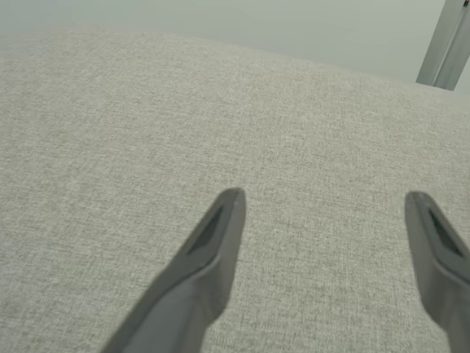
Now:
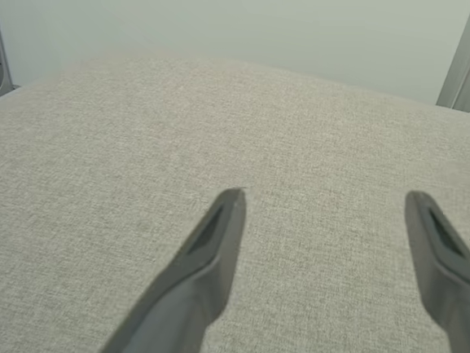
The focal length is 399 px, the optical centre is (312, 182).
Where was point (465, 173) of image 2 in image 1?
[461, 182]
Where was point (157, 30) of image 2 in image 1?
out of view
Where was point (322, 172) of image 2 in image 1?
[278, 196]
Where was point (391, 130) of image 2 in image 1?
[368, 126]
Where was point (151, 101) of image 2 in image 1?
[55, 100]
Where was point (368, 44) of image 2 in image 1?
[341, 9]
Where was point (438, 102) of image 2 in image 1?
[420, 74]
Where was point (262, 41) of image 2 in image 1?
[219, 8]
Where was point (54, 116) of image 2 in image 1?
out of view
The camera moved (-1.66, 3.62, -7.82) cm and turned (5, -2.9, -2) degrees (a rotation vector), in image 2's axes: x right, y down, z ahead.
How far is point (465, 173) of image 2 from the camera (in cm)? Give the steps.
Same point in image 1: (461, 182)
Lens distortion: small
Corrected for the turn = (461, 182) rotated by (-5, 2.9, 2) degrees = (484, 223)
Shift in y = 223 - 173 = 50 px
Pixels from centre = 223 - 182 = 41 px
Depth = (focal length * move down - pixels from centre * move ahead) / shift = (399 * 3.62 - 41 * (-7.82)) / 50 = (1444.38 - (-320.62)) / 50 = 1765 / 50 = 35.3 cm
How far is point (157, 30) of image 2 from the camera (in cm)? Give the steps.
Same point in image 1: out of view, so can't triangulate
Depth by eye: about 81.5 cm
